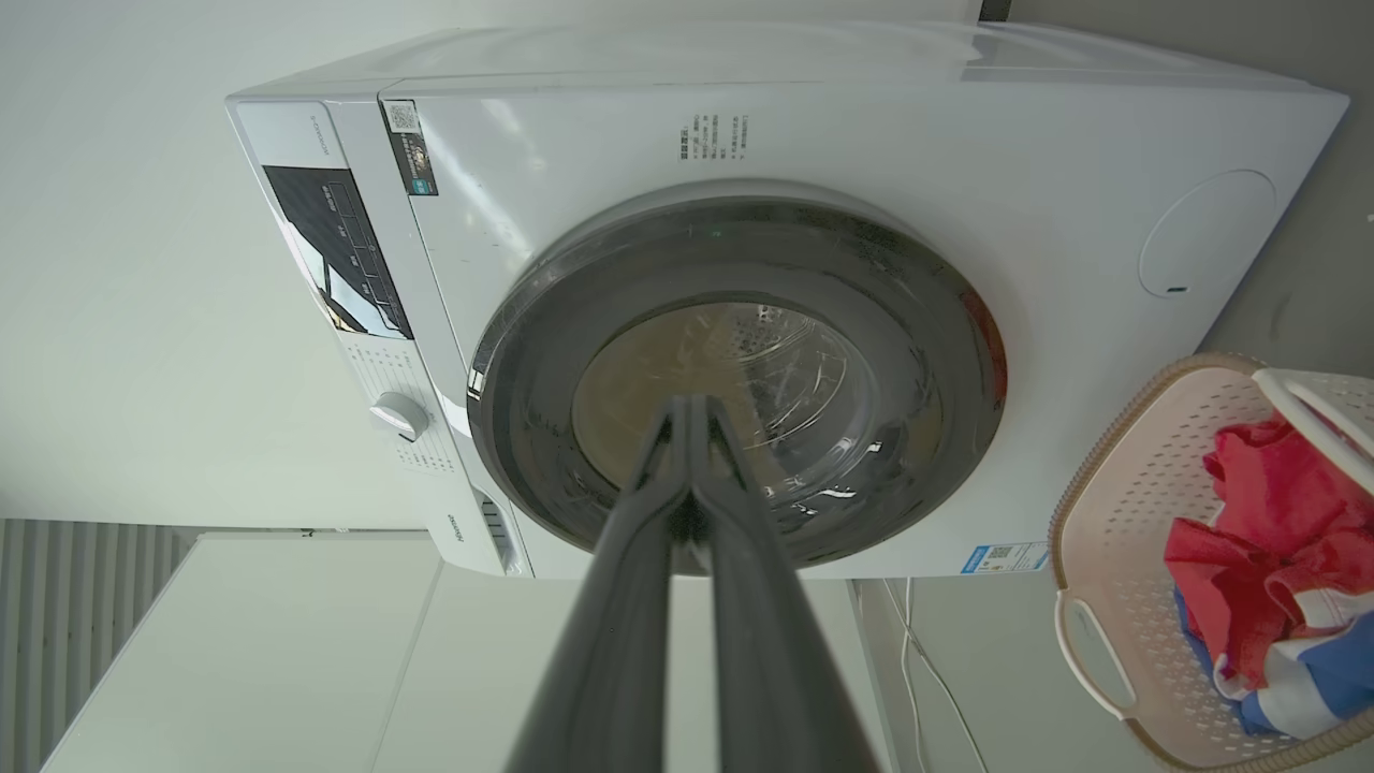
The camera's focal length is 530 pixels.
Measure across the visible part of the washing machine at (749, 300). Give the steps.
True size ≈ 81.4 cm
Endpoints: (315, 300), (1226, 300)
Size in the image = 1226 - 315 = 911 px
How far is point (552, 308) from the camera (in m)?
0.393
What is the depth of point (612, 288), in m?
0.389
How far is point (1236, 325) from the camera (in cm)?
46.5
